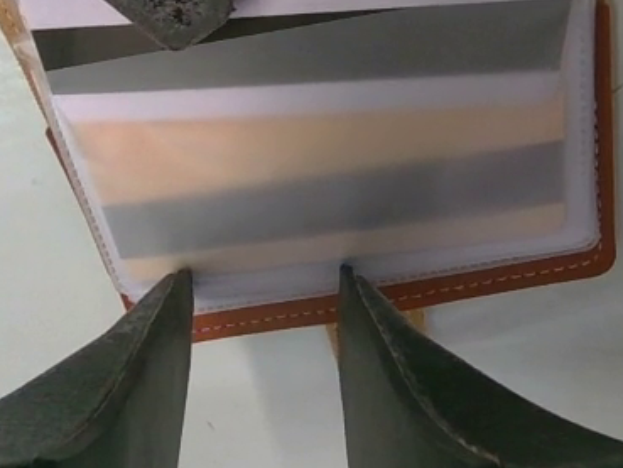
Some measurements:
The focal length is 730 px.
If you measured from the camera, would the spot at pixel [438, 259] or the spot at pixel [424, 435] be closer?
the spot at pixel [424, 435]
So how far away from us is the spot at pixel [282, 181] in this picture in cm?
approximately 13.4 cm
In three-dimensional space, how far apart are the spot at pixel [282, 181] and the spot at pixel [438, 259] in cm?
approximately 3.5 cm
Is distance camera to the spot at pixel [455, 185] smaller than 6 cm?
no
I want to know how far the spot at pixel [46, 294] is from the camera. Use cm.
approximately 16.3 cm
